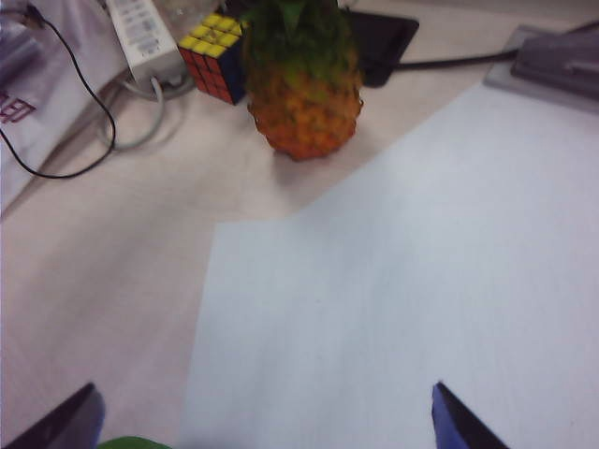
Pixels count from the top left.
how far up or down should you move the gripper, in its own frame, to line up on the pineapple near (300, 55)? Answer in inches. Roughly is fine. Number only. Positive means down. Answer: -1
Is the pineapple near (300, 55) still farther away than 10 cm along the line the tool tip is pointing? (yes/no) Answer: Yes.
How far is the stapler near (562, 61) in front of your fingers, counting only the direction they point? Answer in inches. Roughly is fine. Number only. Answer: 13
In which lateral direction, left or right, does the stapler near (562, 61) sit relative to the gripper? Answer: right
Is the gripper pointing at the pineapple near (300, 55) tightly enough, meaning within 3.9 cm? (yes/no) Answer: Yes.
